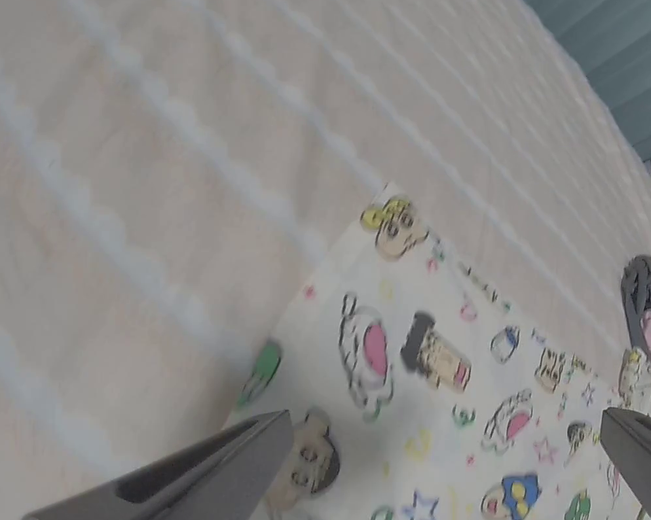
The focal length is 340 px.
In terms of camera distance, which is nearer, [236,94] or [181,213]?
[181,213]

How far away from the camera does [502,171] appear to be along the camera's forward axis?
0.342 metres

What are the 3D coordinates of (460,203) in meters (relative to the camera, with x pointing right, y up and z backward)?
(0.120, 0.053, -0.290)

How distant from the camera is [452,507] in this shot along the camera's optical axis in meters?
0.183

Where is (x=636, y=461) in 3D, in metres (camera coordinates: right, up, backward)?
(0.069, -0.051, -0.050)

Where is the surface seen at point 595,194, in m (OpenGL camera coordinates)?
(0.465, 0.119, -0.465)

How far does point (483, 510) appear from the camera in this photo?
189mm

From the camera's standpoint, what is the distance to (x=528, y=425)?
0.758ft

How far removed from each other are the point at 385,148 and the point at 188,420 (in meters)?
0.233

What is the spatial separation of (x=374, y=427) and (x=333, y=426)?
26 millimetres

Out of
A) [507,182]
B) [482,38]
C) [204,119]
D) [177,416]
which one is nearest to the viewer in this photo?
[177,416]

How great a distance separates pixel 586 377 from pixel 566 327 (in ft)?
0.210

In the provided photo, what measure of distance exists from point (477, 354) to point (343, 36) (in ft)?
1.035

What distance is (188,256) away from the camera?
0.611ft

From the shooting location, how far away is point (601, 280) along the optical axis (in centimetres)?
37.4

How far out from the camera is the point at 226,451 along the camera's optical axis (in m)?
0.075

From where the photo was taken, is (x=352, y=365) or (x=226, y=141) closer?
(x=352, y=365)

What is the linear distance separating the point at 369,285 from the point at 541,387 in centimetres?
19.2

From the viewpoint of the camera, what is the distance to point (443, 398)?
21.2 cm

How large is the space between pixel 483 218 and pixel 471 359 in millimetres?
139

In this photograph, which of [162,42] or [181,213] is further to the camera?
[162,42]

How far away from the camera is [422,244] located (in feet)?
0.830

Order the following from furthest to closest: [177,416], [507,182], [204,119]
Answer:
[507,182] → [204,119] → [177,416]
